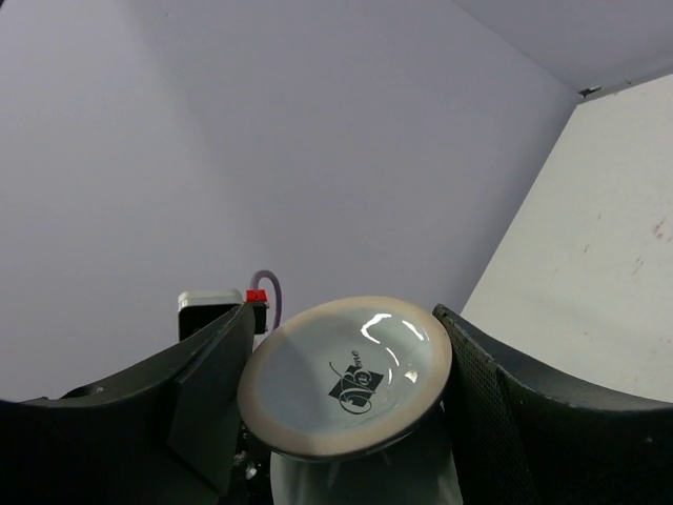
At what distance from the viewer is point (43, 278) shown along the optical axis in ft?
2.249

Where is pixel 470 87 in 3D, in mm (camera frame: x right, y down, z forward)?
(228, -310, 745)

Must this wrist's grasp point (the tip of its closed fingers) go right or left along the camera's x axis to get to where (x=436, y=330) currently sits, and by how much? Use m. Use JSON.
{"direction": "right", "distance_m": 0.028}

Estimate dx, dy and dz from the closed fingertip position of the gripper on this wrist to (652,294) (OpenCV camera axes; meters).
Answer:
(0.321, 0.018, 0.275)

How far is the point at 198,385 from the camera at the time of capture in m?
0.092

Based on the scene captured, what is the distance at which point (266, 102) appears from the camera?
2.292 ft

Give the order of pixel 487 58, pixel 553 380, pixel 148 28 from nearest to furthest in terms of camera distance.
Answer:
pixel 553 380, pixel 148 28, pixel 487 58

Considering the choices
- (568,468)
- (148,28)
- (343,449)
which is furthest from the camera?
(148,28)

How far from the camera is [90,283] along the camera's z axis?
2.288 ft

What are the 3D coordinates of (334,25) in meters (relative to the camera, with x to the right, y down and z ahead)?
(-0.017, -0.396, 0.697)

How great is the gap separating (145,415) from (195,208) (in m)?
0.684

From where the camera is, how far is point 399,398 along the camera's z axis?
112 mm

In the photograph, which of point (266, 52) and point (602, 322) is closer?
point (602, 322)

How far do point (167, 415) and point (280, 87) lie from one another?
2.306ft

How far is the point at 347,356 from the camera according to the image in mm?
127

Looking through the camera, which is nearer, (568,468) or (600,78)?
(568,468)

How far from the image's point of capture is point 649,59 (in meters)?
0.606

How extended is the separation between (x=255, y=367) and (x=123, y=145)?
682 mm

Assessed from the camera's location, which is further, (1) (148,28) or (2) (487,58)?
(2) (487,58)

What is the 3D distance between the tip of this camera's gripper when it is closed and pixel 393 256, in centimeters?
62.4

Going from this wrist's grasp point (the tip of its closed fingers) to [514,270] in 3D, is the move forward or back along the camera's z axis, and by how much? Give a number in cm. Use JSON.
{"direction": "forward", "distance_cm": 51.9}

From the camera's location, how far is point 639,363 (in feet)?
1.313

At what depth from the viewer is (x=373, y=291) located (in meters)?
0.770

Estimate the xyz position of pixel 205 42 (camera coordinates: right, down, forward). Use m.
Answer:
(-0.229, -0.355, 0.673)

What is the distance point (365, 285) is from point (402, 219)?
0.139 metres

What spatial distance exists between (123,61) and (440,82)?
0.533 m

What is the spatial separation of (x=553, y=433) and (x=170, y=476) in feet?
0.224
